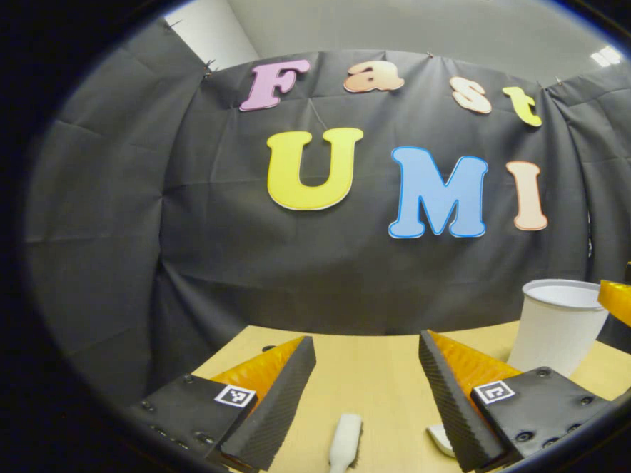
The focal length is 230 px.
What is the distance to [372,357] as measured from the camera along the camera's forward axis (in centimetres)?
55.9

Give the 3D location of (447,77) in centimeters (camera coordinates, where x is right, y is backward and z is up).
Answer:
(54.4, -64.9, 83.7)

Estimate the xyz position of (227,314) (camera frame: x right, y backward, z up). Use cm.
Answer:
(-38.0, -84.2, -36.1)

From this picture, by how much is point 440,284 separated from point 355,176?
1.708ft

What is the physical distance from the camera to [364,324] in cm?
73.2

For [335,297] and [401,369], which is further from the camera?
[335,297]

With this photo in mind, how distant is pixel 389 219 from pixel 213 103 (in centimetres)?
106.3

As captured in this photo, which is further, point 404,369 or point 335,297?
point 335,297

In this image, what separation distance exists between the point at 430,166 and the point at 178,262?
3.683ft

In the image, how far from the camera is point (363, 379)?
1.485ft

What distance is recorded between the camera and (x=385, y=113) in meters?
0.71

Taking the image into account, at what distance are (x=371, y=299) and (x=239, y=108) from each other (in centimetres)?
106.6

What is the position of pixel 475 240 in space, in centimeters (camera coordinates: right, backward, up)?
(56.0, -65.8, -2.1)

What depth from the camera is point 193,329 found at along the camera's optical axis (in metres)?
0.89

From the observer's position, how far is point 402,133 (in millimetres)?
702

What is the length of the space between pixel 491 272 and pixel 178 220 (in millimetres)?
1308

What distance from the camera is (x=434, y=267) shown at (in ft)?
2.26

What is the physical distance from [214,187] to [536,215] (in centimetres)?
134.3

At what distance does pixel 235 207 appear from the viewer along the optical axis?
2.702 ft

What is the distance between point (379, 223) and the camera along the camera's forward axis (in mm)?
724
